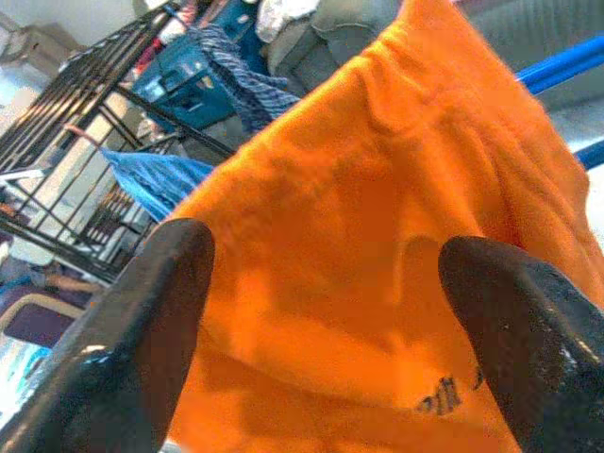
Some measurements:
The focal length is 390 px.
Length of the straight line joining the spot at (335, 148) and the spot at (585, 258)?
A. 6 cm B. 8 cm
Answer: B.
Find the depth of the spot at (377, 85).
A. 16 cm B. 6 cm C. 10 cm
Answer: C.
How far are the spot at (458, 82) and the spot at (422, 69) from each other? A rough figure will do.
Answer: 1 cm
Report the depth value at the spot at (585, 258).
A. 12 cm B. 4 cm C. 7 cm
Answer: A.
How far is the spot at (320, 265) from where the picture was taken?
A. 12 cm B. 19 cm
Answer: A.
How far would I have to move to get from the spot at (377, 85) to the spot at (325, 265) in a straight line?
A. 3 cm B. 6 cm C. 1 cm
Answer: B.
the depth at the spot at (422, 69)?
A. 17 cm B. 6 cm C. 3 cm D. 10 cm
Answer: D.
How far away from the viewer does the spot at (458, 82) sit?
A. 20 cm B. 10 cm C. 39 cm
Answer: B.
